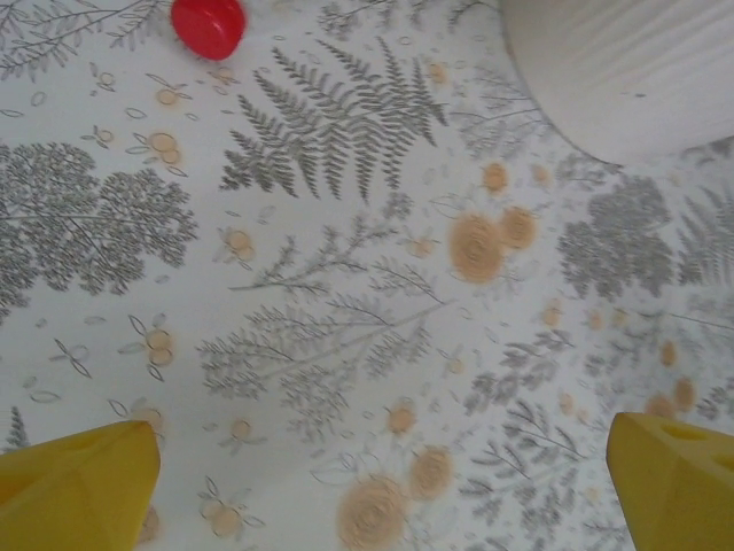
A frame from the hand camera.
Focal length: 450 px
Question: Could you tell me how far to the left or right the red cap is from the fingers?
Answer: 0.075 meters left

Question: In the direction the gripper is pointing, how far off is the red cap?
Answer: 0.161 meters

